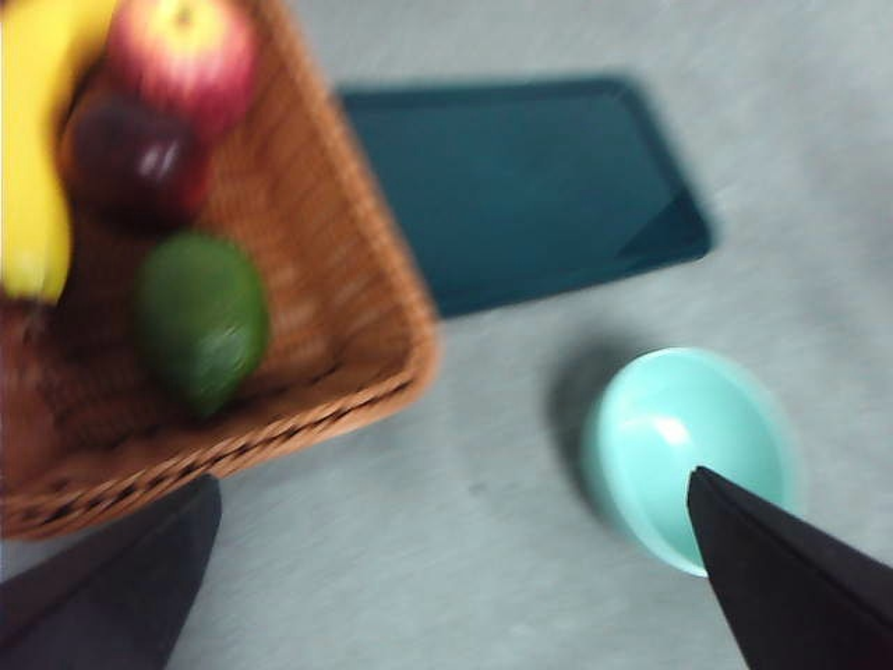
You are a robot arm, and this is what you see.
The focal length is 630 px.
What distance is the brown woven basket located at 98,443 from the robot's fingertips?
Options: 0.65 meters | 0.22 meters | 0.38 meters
0.22 meters

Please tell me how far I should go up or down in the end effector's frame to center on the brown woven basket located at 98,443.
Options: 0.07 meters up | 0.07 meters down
0.07 meters down

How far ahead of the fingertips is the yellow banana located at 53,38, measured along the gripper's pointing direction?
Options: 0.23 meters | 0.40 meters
0.23 meters

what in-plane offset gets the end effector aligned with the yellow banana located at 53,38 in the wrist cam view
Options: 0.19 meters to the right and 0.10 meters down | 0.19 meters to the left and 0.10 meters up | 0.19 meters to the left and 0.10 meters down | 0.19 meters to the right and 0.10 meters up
0.19 meters to the left and 0.10 meters up

